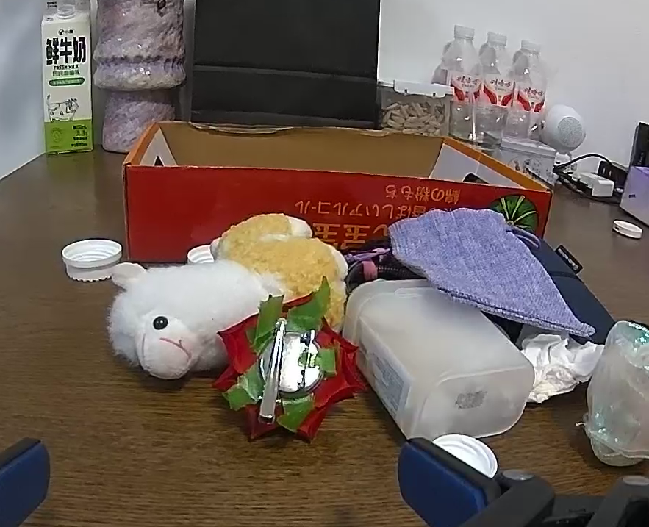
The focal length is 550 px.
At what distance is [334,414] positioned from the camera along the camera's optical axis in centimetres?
24.6

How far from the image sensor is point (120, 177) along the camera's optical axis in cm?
62.0

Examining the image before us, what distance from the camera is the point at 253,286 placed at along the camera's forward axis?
0.255 meters

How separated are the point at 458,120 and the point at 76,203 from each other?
555 millimetres

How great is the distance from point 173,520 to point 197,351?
0.275ft

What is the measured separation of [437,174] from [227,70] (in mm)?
323

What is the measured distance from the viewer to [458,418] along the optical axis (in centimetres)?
22.8

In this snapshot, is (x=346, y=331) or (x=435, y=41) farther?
(x=435, y=41)

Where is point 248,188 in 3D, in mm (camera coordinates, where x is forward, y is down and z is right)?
(372, -52, -51)

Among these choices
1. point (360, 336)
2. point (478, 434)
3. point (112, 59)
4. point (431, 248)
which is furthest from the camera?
point (112, 59)

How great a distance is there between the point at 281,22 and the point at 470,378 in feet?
2.061

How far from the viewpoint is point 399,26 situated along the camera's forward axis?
833 millimetres

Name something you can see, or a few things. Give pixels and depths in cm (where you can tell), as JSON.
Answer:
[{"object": "metal clip", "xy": [289, 367], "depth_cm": 22.4}, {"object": "frosted plastic container", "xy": [438, 364], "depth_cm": 22.8}, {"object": "open red cardboard box", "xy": [332, 202], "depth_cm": 38.8}, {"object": "plush sheep", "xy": [185, 308], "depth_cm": 24.3}, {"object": "purple pouch", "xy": [480, 264], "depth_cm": 34.2}, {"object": "crumpled clear bag", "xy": [644, 393]}]

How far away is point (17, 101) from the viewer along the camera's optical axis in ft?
2.602

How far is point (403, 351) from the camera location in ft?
0.775

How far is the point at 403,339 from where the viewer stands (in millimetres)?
243

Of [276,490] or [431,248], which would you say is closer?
[276,490]

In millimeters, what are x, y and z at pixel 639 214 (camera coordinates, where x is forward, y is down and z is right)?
(718, -79, 473)
